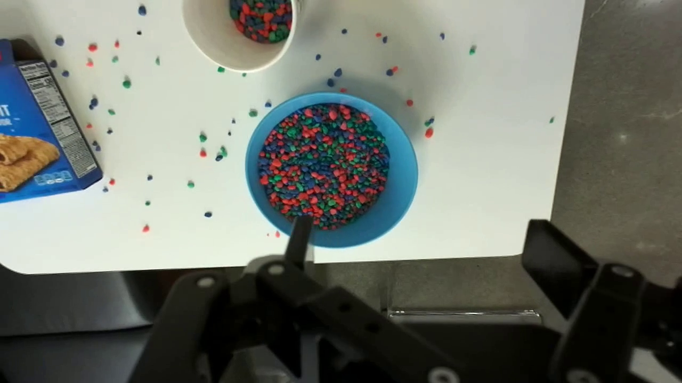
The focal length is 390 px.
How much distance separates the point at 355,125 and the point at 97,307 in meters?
0.88

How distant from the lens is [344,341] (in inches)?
3.23

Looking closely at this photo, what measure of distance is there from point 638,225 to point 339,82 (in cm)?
138.8

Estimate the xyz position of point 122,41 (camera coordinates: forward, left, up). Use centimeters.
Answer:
(41.0, 23.2, 15.9)

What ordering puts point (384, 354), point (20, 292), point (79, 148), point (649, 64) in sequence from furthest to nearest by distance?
point (649, 64), point (20, 292), point (79, 148), point (384, 354)

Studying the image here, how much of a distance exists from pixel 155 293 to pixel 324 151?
2.559 ft

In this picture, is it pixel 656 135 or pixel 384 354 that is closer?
pixel 384 354

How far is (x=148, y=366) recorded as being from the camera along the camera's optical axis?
0.259ft

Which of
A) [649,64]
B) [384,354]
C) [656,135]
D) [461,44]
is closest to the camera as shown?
[384,354]

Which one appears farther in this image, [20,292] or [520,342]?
[20,292]

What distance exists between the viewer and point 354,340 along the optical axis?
0.265 ft

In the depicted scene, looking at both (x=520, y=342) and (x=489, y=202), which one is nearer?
(x=520, y=342)

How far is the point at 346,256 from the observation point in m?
0.52

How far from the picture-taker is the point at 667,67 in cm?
111.6

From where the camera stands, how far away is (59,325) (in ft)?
3.19

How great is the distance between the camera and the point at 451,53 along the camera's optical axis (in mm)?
400

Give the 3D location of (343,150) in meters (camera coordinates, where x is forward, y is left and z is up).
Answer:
(0.424, 0.000, 0.046)

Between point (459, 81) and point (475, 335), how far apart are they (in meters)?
0.36

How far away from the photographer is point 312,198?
43.4 centimetres

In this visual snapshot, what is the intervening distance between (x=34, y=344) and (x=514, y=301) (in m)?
1.53

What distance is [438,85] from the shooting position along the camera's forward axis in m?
0.41

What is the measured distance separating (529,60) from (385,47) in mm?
147

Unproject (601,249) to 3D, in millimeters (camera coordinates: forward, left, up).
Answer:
(1390, -914, -201)
